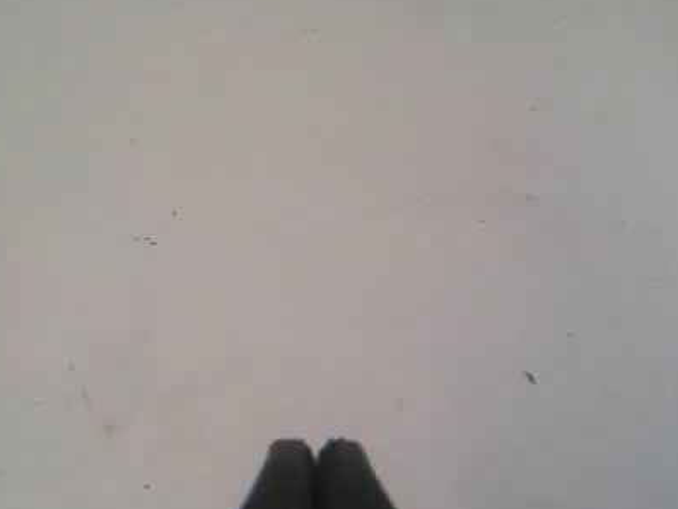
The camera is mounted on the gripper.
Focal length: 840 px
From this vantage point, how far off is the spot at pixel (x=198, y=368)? It's about 26.0 cm away.
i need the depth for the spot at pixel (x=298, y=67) Maybe 36.9 cm.
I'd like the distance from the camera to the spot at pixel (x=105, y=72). 37.9 cm, roughly.
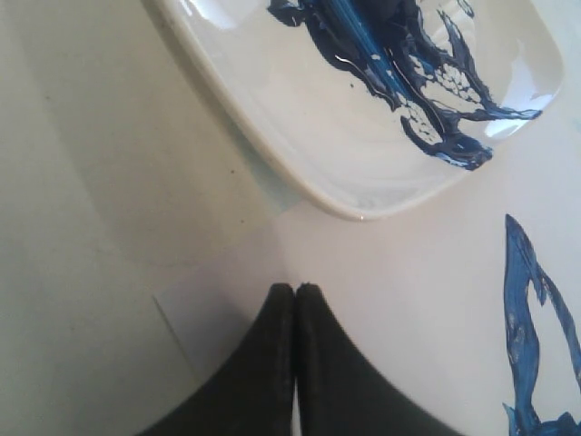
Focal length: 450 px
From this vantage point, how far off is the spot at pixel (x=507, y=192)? It's about 23.7 cm away.
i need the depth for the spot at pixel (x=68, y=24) Maybe 11.8 cm.
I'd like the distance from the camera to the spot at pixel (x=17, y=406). 8.9 cm, roughly.
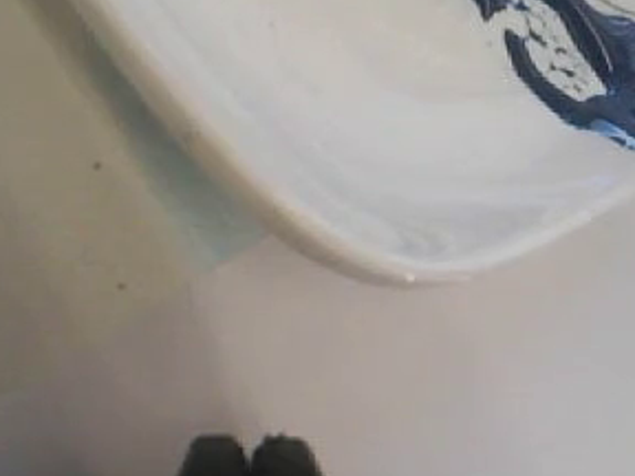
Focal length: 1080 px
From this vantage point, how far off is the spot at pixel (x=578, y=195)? It's about 16.6 cm away.
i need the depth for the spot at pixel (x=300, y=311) Maybe 15.0 cm.
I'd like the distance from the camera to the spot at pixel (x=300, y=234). 12.0 cm, roughly.
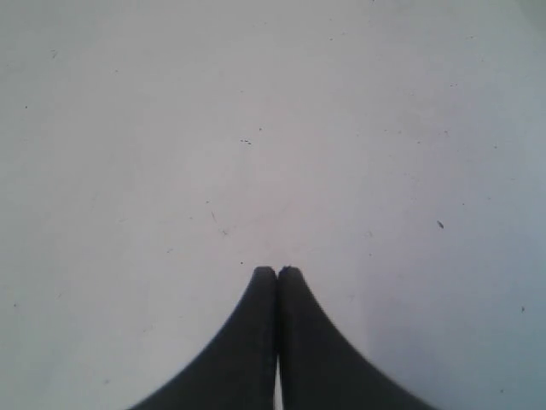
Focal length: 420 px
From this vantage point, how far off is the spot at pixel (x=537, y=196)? It's about 24.1 cm away.
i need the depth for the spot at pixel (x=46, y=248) Maybe 26.1 cm.
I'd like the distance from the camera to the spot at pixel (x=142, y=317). 22.3 cm, roughly.
